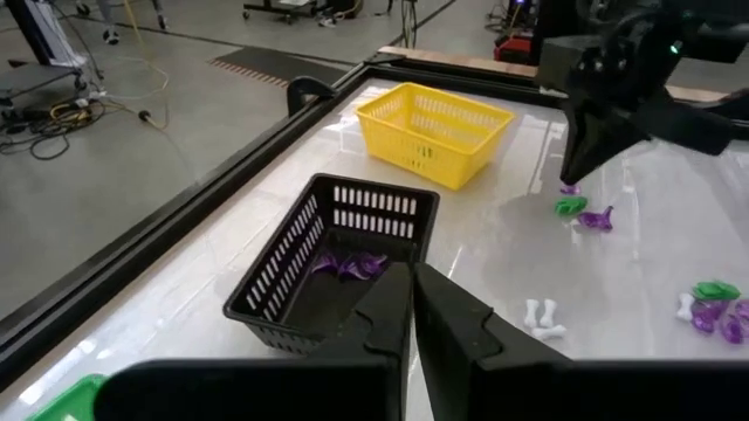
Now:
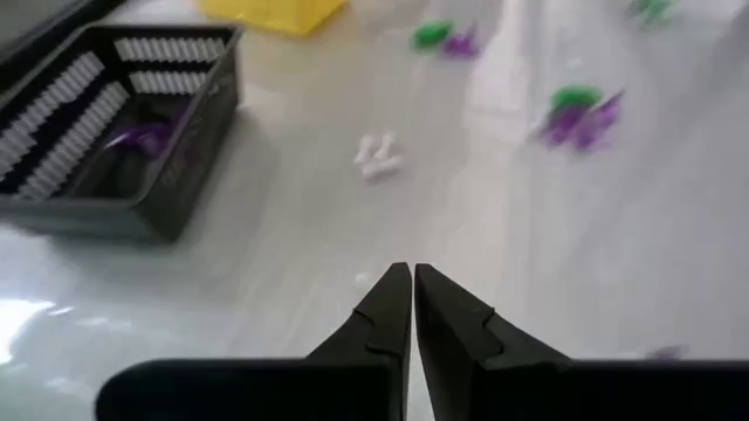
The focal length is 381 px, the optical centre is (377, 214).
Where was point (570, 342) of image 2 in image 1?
out of view
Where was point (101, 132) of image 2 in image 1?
[306, 258]
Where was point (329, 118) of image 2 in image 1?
[493, 273]
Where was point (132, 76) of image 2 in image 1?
[334, 212]
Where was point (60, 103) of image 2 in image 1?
[297, 235]
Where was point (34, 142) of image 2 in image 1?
[277, 269]
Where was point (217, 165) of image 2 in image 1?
hidden
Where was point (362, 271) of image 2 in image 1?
out of view
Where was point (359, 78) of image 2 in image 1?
[512, 238]
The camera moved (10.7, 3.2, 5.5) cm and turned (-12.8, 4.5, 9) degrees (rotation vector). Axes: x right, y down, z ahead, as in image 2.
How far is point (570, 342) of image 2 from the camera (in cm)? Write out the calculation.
Match in image 1: out of view, so can't triangulate
Depth by eye ≈ 17.2 cm
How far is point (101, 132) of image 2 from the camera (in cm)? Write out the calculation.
Match in image 1: (306, 258)
Lens distortion: small
With the camera's turn undone = (306, 258) rotated by (12.8, -4.5, -9) degrees = (276, 186)
Shift in x = 276 - 101 = 175 px
Pixels from centre = 276 - 377 = -101 px
Depth = (focal length * move right - pixels from centre * move ahead) / shift = (381 * 10.7 - (-101) * 5.5) / 175 = (4076.7 - (-555.5)) / 175 = 4632.2 / 175 = 26.5 cm
